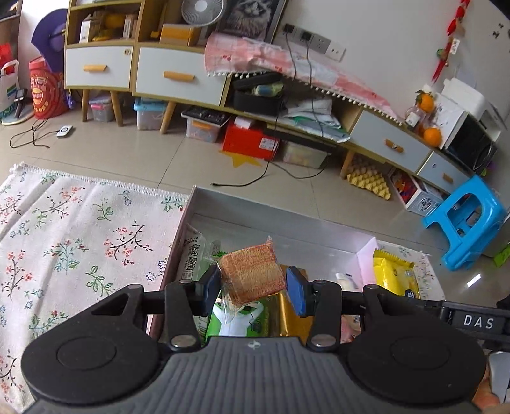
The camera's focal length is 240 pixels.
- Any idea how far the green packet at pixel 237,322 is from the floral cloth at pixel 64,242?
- 20.6 cm
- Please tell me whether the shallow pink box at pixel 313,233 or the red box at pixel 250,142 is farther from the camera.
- the red box
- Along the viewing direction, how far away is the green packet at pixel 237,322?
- 16.8 cm
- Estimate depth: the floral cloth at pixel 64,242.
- 20.0 cm
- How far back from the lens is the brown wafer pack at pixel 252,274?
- 14.7 cm
